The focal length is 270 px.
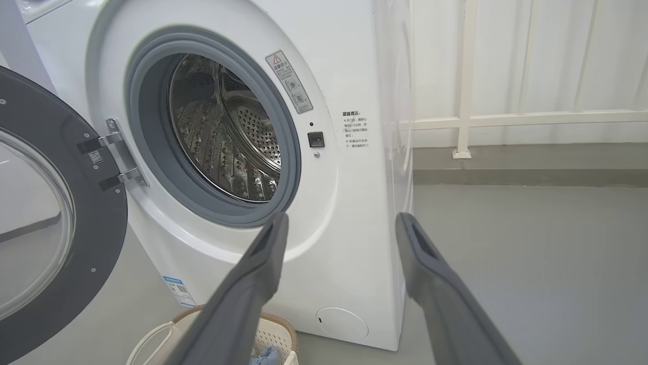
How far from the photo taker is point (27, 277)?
0.384 meters

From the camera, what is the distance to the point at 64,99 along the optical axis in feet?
1.490

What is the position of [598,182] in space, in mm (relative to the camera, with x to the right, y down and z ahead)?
(897, 0, 834)

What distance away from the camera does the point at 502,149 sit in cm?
100.6

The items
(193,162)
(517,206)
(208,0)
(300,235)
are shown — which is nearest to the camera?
(208,0)

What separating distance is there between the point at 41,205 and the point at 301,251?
0.386 meters

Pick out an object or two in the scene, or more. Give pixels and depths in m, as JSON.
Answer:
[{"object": "white railing", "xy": [532, 116], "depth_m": 0.854}]

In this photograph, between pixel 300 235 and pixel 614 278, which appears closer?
pixel 300 235

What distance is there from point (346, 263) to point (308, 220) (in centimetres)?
8.7

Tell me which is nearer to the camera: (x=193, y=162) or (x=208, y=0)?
(x=208, y=0)

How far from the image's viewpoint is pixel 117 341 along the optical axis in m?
0.642

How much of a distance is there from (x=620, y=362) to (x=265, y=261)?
0.685 metres

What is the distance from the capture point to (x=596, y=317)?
1.624 feet

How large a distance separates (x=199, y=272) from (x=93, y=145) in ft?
1.016

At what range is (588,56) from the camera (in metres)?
0.690

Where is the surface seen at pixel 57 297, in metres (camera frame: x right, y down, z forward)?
(-0.413, 0.178, 0.413)

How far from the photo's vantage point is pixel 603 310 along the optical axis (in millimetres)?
503

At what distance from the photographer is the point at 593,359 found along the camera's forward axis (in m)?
0.436
